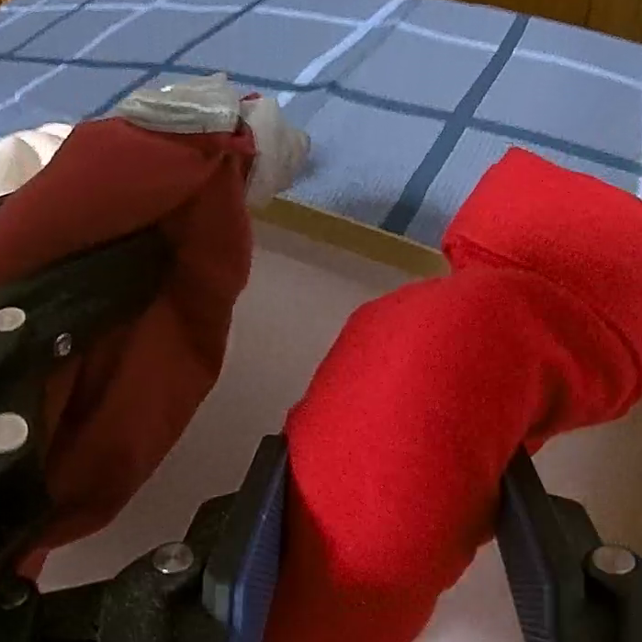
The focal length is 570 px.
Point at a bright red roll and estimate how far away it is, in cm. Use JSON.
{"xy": [492, 399], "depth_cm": 10.2}
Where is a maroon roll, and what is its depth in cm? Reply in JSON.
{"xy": [179, 338], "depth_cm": 12.9}
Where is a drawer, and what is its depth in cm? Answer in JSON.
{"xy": [345, 229], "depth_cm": 20.6}
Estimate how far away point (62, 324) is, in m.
0.09
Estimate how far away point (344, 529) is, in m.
0.10
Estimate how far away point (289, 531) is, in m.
0.10
